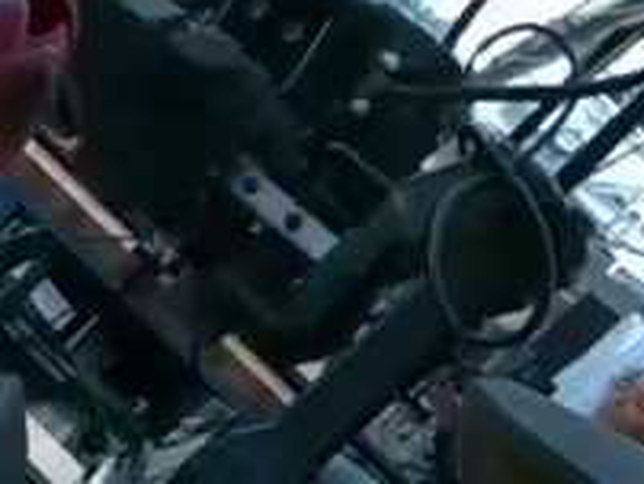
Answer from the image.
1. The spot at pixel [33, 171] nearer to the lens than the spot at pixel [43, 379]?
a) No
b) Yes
b
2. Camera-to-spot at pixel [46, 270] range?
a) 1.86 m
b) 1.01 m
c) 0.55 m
a
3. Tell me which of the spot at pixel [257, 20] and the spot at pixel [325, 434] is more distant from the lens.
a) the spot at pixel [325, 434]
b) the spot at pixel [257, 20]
a
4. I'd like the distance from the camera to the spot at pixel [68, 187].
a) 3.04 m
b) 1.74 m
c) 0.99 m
b
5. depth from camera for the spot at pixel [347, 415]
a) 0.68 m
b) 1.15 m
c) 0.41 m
a
